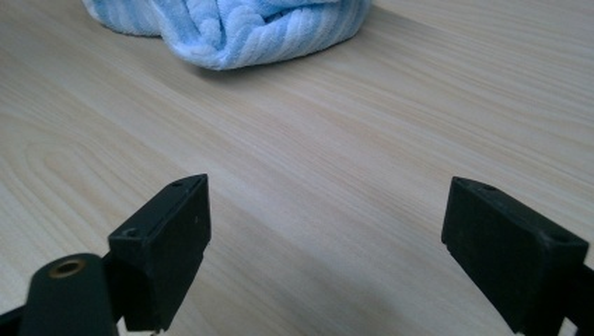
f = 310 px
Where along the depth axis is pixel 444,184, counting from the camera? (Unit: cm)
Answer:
15.7 centimeters
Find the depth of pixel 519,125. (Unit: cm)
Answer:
18.3 centimeters
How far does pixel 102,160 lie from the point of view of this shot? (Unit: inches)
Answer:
6.3 inches
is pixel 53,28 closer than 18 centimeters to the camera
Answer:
no
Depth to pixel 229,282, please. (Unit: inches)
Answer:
5.0 inches
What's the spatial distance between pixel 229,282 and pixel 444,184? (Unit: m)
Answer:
0.116 meters
